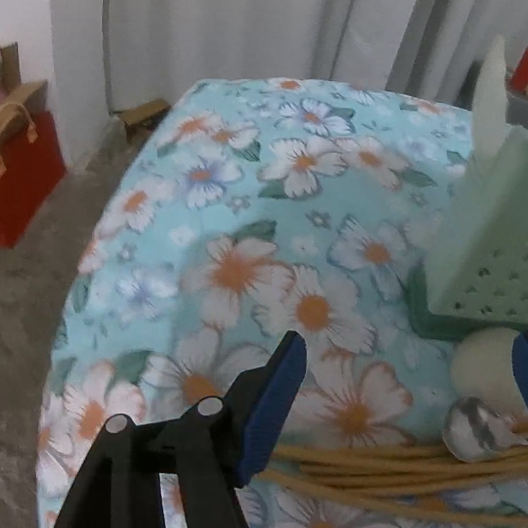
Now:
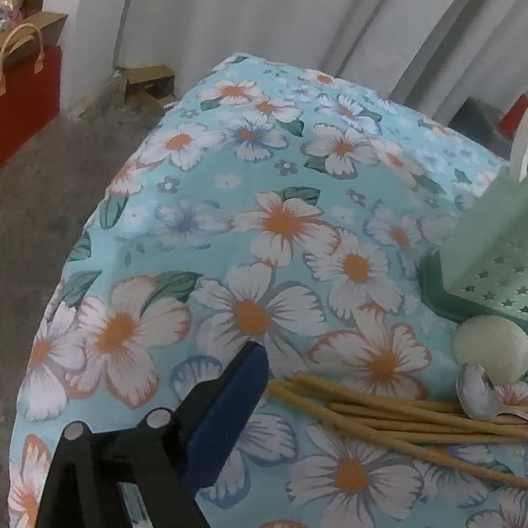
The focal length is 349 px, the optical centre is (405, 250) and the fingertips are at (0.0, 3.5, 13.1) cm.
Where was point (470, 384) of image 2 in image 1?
[460, 423]
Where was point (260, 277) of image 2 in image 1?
[207, 344]
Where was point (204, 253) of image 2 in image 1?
[156, 326]
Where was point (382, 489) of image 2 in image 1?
out of view
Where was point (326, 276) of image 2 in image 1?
[277, 329]
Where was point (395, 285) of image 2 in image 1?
[364, 320]
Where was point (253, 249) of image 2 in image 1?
[202, 312]
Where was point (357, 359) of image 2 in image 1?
[319, 417]
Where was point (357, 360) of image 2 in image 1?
[320, 419]
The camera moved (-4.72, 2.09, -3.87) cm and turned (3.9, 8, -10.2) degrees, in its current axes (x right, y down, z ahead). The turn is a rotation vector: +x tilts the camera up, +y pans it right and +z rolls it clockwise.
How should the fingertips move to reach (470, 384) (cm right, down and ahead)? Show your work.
Same point in image 1: (460, 423)
Lens distortion: significant, but it mostly cancels in the depth
With the camera's turn undone = (460, 423) rotated by (-3.9, -8, 10.2) degrees = (378, 455)
Shift in x = 378 - 470 = -92 px
Pixels from centre = 378 - 405 = -27 px
Depth = (focal length * move right - pixels from centre * move ahead) / shift = (349 * (-4.72) - (-27) * (-3.87)) / (-92) = (-1647.28 - 104.49) / (-92) = -1751.77 / (-92) = 19.0 cm
Right of the camera ~ 3.8 cm
Down from the camera ~ 7.8 cm
From the fingertips = (right, down, depth) - fingertips = (3.8, 7.8, 19.0) - (0.0, 3.5, 13.1) = (3.8, 4.3, 5.9) cm
Between the fingers? no
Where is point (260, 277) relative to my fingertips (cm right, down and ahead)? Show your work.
Same point in image 1: (207, 344)
Lens distortion: too large to triangulate
Estimated depth ~ 16.3 cm
Right of the camera ~ -7.2 cm
Down from the camera ~ 1.4 cm
From the fingertips = (right, down, depth) - fingertips = (-7.2, 1.4, 16.3) - (0.0, 3.5, 13.1) = (-7.2, -2.1, 3.2) cm
Between the fingers? no
